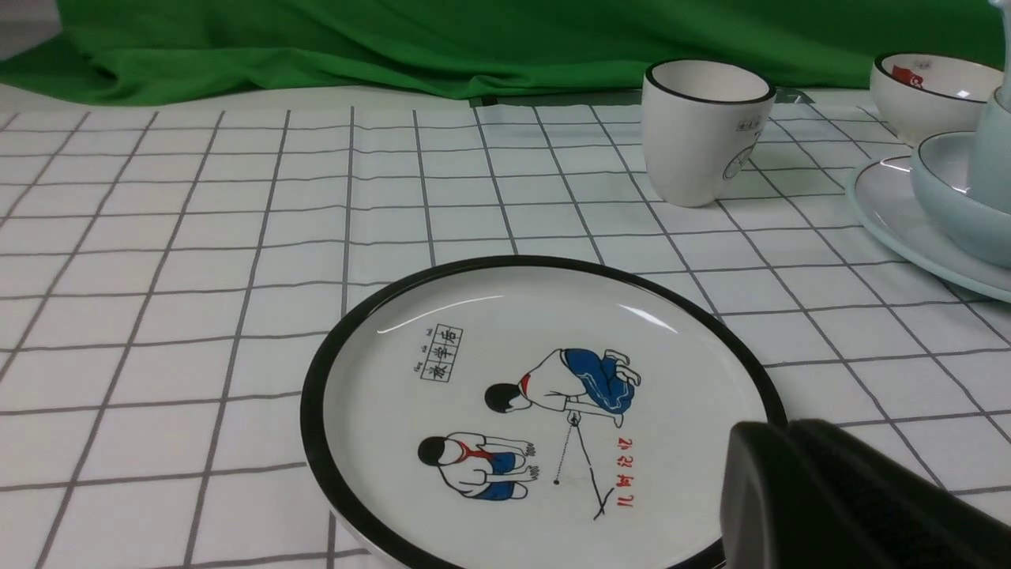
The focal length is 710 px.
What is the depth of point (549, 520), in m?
0.258
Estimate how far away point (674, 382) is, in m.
0.319
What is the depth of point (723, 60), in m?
0.634
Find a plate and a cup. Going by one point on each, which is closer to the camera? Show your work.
Plate: at (528, 396), depth ~ 30.9 cm
Cup: at (711, 121), depth ~ 41.4 cm
Compare the depths: 30.9 < 41.4
Closer: plate
